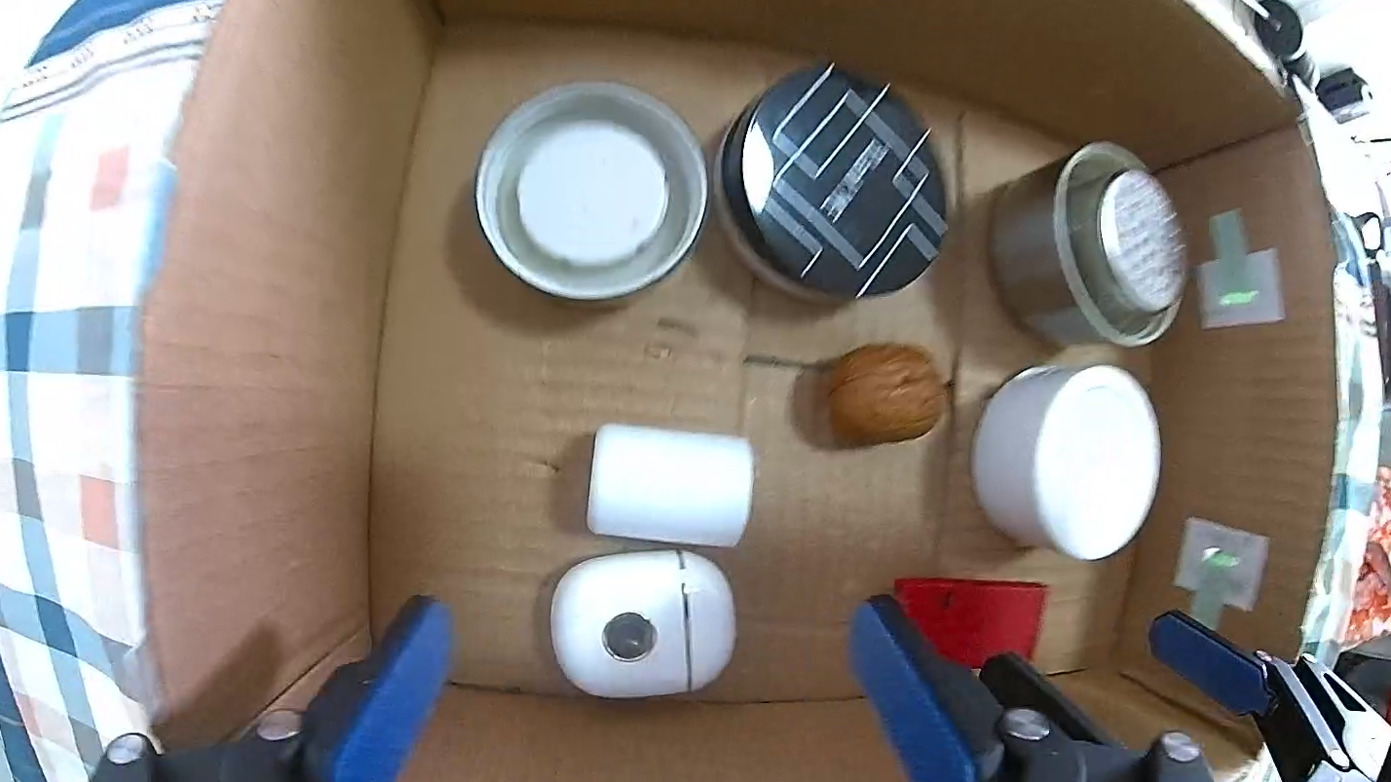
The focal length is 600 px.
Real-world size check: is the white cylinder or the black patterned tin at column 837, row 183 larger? the black patterned tin
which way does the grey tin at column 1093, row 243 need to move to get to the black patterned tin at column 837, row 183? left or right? left
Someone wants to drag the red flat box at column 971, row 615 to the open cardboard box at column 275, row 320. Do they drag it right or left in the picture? left
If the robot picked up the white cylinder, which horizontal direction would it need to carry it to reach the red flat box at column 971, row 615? right
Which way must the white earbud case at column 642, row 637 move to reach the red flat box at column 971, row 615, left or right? right
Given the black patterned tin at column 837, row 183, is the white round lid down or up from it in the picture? down
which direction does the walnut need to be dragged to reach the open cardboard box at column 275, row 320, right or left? left
